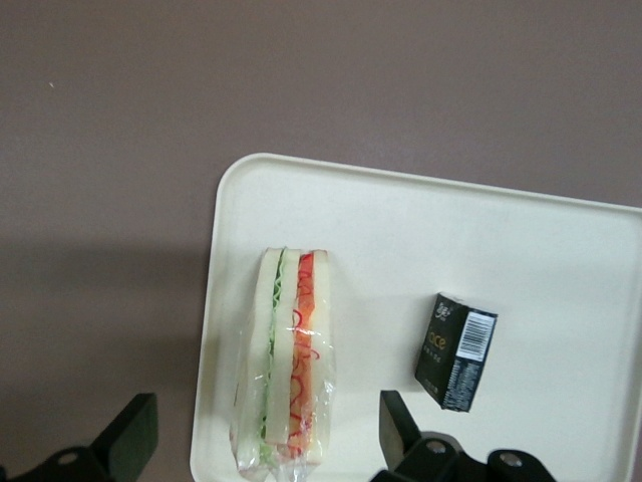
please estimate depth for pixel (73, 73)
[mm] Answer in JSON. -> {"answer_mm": 274}
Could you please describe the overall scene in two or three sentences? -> A white tray with rounded corners lies on a plain brownish-grey surface, holding a sandwich in clear wrapping and a small dark box with a barcode label. Black gripper parts are visible along the bottom edge of the image.
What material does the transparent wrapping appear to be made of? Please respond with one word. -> Plastic
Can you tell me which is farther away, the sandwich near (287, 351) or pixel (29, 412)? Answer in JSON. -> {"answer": "pixel (29, 412)"}
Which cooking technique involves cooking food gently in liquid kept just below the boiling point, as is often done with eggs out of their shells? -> Poaching
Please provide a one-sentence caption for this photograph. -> A wrapped sandwich and a small dark box rest on a white tray.
